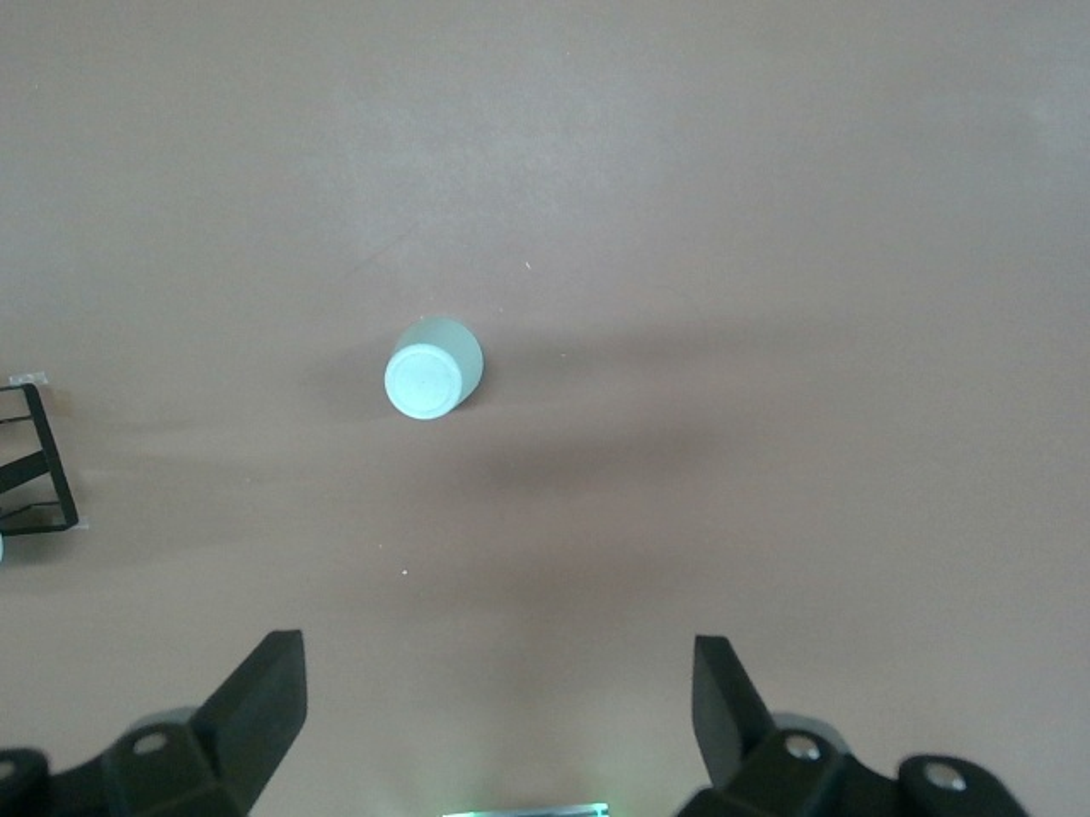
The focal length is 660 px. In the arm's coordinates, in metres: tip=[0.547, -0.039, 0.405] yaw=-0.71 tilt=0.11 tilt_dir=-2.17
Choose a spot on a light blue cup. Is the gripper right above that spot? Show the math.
Light blue cup: at (436, 365)
Spot straight below the gripper: (525, 374)
Gap right in the picture ≈ -0.062 m
Gap up in the picture ≈ 0.023 m
Picture right, in the arm's axes = (cos(yaw), sin(yaw)) = (cos(-0.71), sin(-0.71)) = (0.758, -0.652)
Picture up, in the arm's axes = (-sin(yaw), cos(yaw)) = (0.652, 0.758)
Move = gap right × picture right + gap up × picture up = -0.062 × (0.758, -0.652) + 0.023 × (0.652, 0.758) = (-0.032, 0.058) m
Target = tip + move = (0.547, -0.039) + (-0.032, 0.058) = (0.515, 0.019) m
Length of the move = √((-0.032)² + 0.058²) = 0.066 m
Lined up (within 0.02 m)? 0.066 ≥ 0.02, so no
